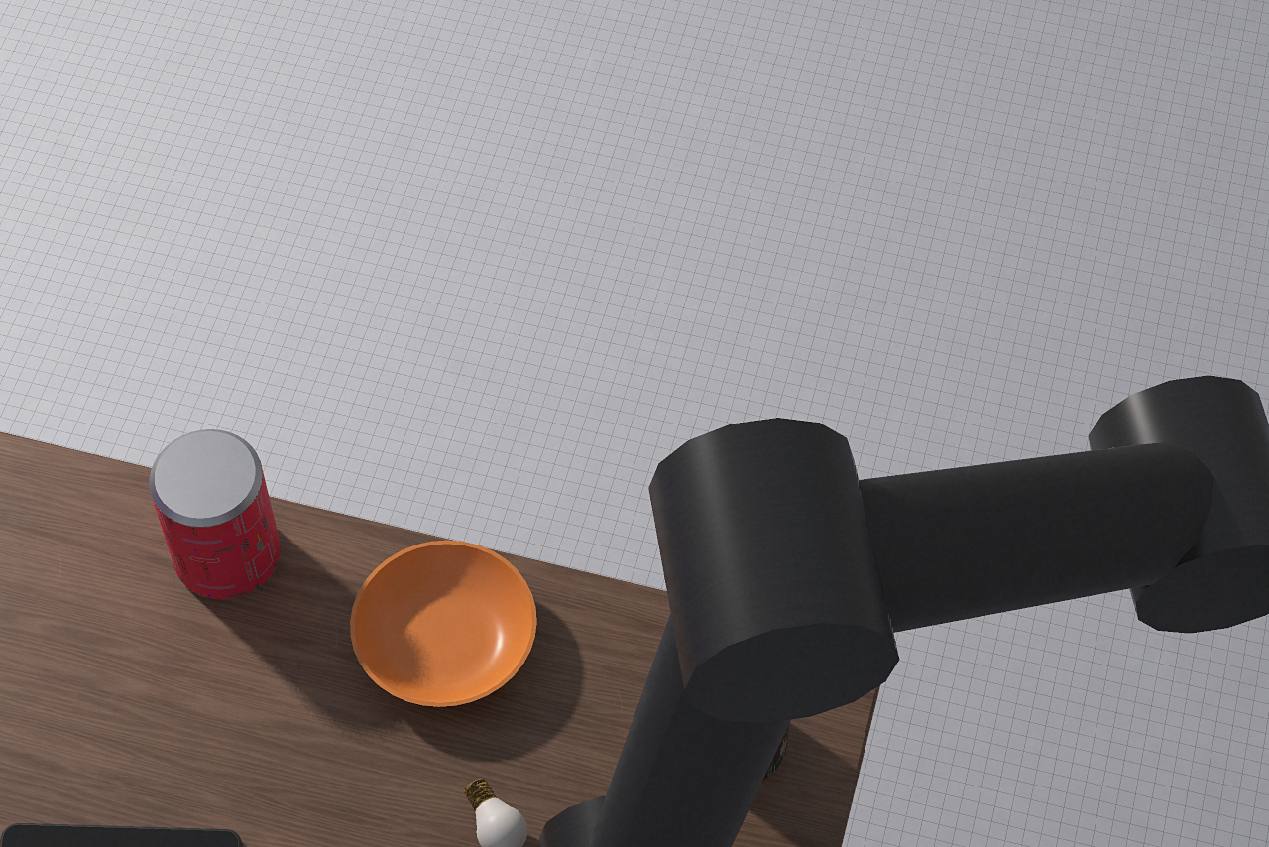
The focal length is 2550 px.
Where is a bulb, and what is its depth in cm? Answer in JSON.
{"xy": [495, 817], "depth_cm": 162.8}
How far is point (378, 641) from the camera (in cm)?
171.8
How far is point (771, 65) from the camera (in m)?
3.048
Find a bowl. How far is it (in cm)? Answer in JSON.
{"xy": [443, 623], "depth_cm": 173.3}
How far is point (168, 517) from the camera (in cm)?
165.9
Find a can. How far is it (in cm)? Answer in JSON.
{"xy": [215, 514], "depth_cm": 165.5}
